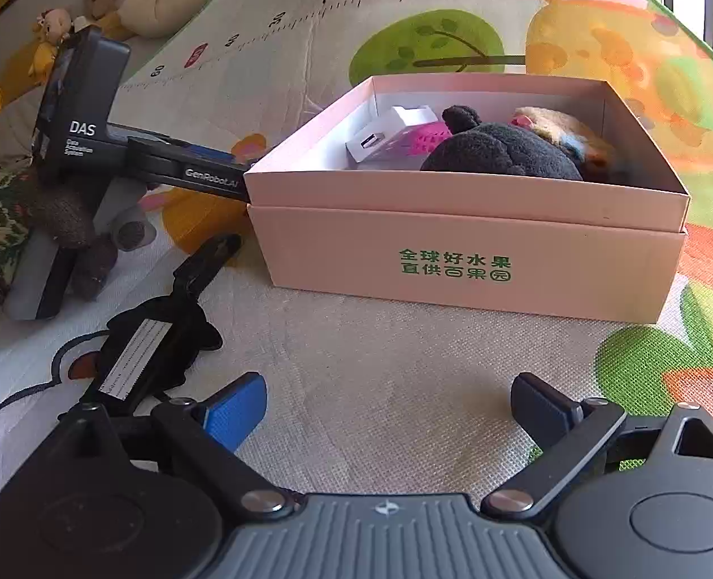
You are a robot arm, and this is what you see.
The distance between the lens and the pink box at (466, 257) is 6.8 in.
From the camera's viewpoint, the farther of the black plush at (500, 150) and the black luggage tag at (154, 342) is the black luggage tag.
Looking through the camera, the spot at (679, 14) is about 77.1 in away.
